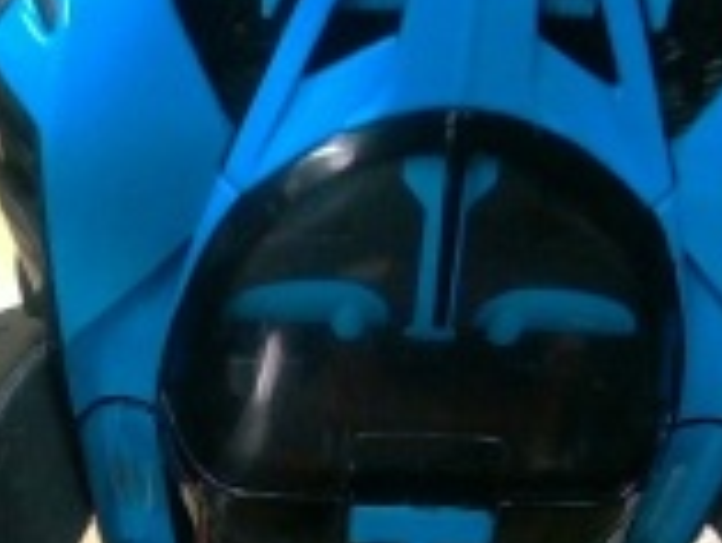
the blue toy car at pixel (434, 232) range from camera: 0.07 m.
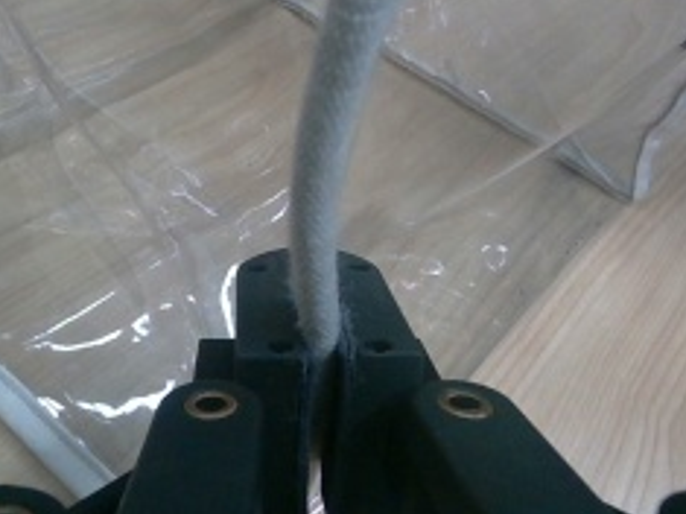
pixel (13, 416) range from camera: 0.17 m.
